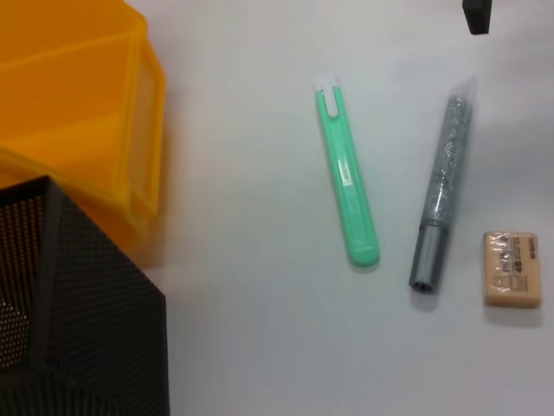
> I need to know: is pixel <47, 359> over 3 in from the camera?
Yep.
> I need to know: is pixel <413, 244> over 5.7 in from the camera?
Yep.
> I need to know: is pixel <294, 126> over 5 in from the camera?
Yep.
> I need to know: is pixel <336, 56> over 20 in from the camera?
Nope.
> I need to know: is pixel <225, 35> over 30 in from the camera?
Nope.
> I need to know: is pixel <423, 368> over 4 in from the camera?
Yep.
